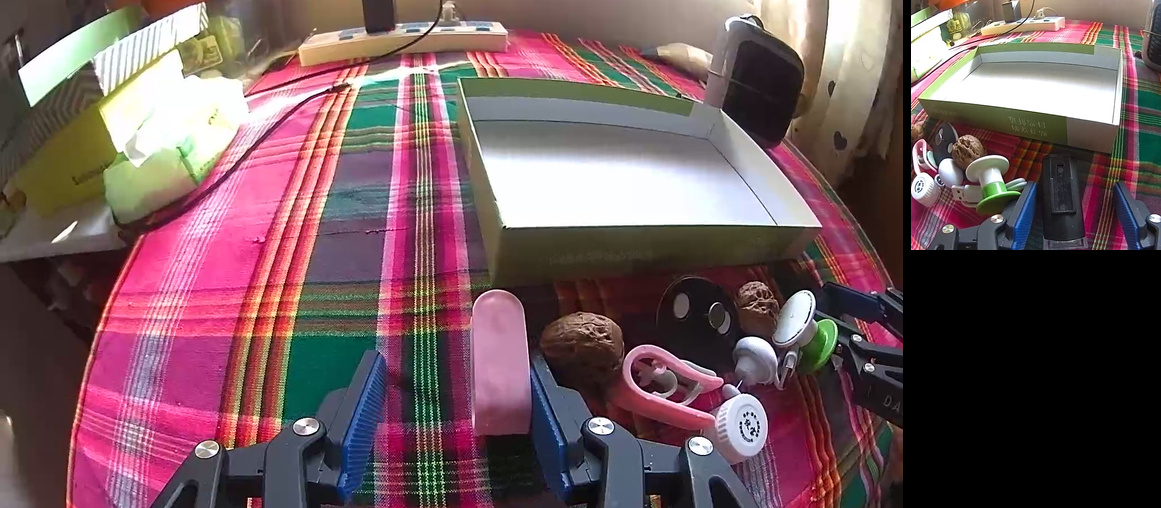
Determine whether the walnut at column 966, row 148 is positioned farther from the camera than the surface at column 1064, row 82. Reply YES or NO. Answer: NO
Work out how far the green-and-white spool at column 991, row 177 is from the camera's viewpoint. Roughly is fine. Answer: 11 cm
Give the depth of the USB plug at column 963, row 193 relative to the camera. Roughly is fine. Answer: 12 cm
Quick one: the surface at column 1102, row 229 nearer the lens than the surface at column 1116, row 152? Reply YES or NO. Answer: YES
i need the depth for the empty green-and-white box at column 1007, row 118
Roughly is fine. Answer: 15 cm
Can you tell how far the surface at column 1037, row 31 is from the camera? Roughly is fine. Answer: 39 cm
